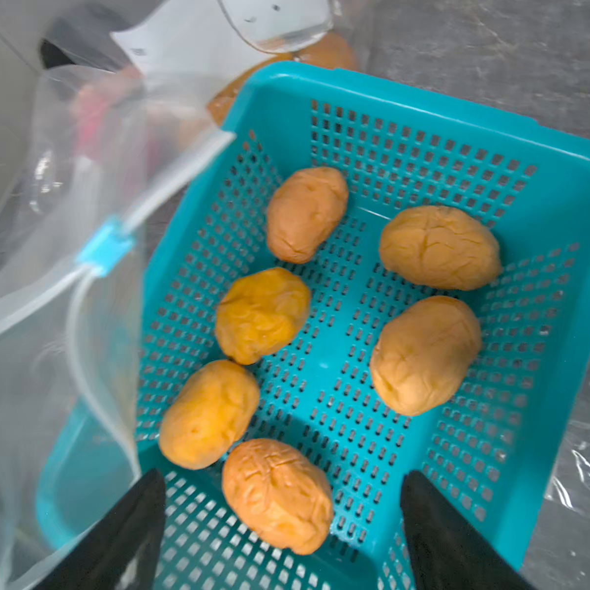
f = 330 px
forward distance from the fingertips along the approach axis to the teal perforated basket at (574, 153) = 0.15 metres
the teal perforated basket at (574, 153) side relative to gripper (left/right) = right
